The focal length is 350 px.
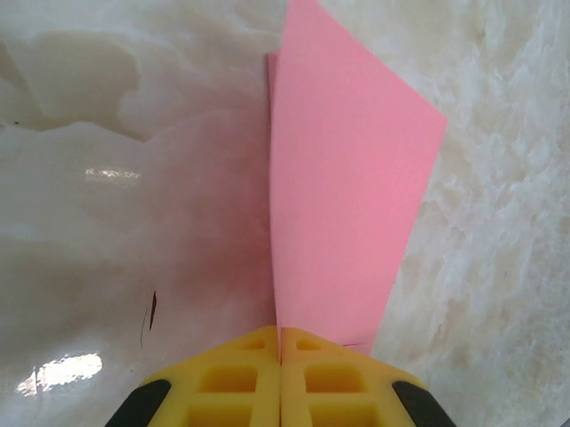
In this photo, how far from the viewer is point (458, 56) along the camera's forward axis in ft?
0.638

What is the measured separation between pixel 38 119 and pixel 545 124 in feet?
1.103

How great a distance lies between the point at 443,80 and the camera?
18.9cm

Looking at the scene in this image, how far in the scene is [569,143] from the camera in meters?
0.313

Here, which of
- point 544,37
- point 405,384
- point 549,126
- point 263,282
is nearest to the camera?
point 405,384

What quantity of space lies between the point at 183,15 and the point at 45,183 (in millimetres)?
65

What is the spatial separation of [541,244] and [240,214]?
30.7 cm

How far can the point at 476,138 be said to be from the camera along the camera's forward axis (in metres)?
0.218

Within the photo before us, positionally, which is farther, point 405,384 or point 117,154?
point 117,154

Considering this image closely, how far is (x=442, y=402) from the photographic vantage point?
0.244m

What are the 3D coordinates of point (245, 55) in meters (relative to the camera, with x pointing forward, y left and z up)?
(0.121, 0.012, 0.056)

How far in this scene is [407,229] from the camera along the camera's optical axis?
0.621 ft

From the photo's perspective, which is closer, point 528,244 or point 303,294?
point 303,294

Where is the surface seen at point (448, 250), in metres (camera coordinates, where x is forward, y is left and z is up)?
(0.218, -0.106, -0.021)

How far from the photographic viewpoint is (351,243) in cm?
16.5

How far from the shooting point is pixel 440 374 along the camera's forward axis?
23.7 centimetres

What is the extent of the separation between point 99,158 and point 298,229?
79 mm

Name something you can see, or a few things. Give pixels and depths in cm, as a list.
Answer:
- paper (347, 197): 15.9 cm
